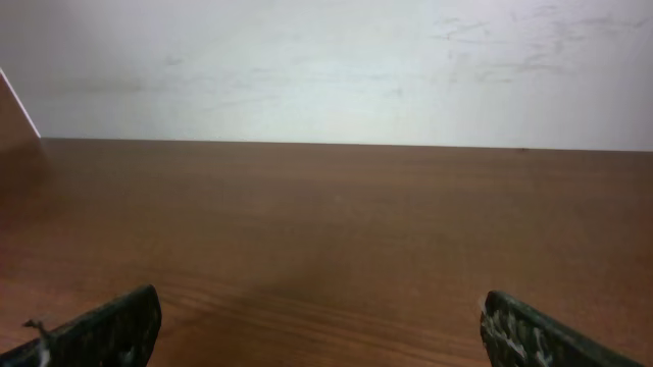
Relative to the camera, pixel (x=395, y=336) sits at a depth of 27.4 cm.
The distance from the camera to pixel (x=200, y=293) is 34.0 cm.
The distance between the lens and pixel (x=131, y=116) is 76.9 cm.
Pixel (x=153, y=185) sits 57.2 cm from the camera.
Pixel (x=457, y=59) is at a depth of 51.9 cm.
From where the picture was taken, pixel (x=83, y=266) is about 39.6 cm away.
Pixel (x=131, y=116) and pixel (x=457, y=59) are 70.8 cm apart.
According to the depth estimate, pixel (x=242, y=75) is 63.7 cm from the camera.
